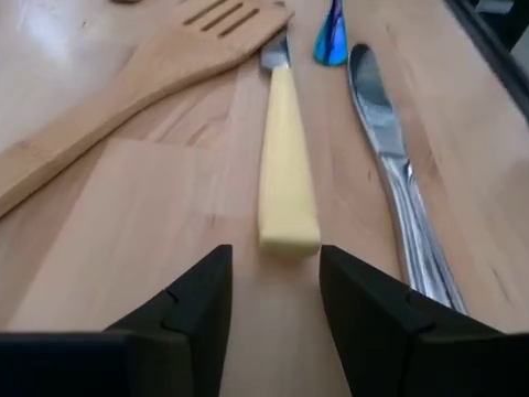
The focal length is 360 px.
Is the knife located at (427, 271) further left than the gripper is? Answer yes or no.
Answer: No
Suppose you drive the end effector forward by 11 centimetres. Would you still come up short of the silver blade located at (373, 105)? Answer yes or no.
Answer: No
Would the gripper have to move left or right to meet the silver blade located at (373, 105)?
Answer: Looks like right.
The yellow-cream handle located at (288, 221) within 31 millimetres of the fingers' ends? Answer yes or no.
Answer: Yes
